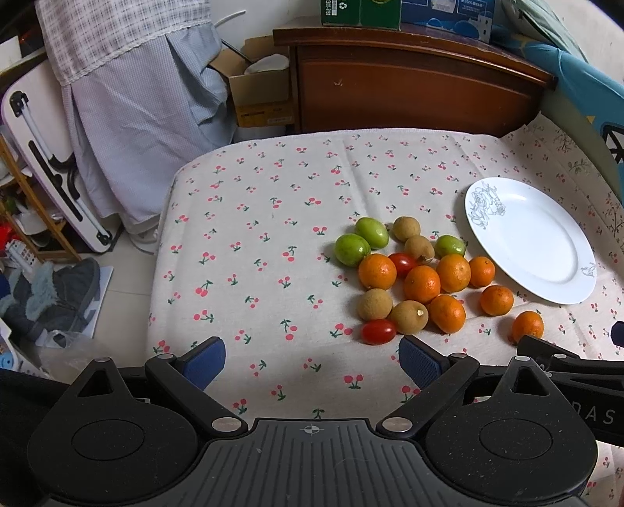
**Which has the larger depth value, the white plate at column 523, row 229 or the cardboard box at column 261, row 96?**
cardboard box

**Where along the depth axis is the cherry-print cloth at column 248, row 270, counting from the camera in centimetres?**
26.8

**Tell me how long the cherry tomato at column 380, row 331 is, end to end. Measure in centimetres.**
2.7

**Can you estimate how far the white plate at column 523, row 229 is from the cherry-print cloth at column 248, row 270 in centimetres?**
32.3

